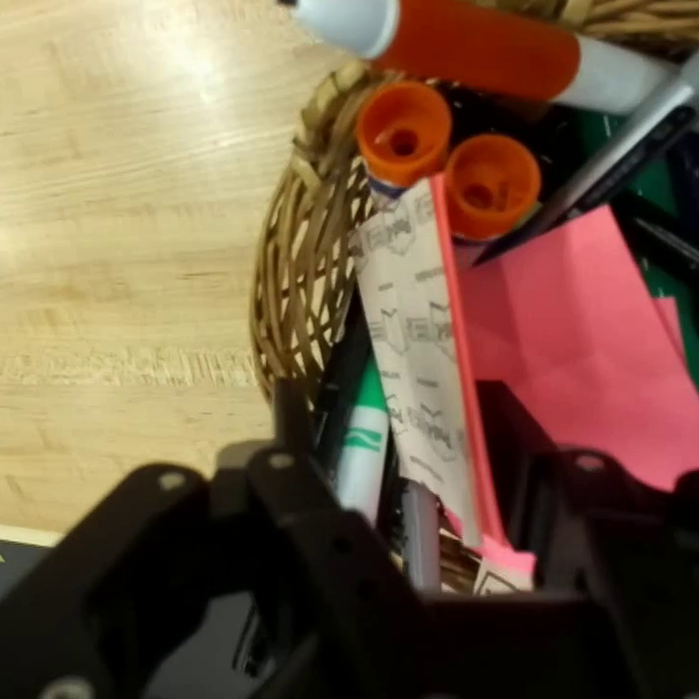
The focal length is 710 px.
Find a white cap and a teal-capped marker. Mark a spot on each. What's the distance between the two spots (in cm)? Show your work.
White cap: at (354, 32), depth ≈ 11.4 cm
Teal-capped marker: at (359, 469), depth ≈ 21.2 cm
Offset in the image plane ≈ 8.7 cm
Depth offset = 21.2 - 11.4 = 9.8 cm
Straight-line distance = sqrt(offset in the image plane^2 + depth offset^2) = sqrt(8.7^2 + 9.8^2) = 13.1 cm
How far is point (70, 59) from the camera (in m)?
0.323
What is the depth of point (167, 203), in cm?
34.3
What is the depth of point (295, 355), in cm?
22.2
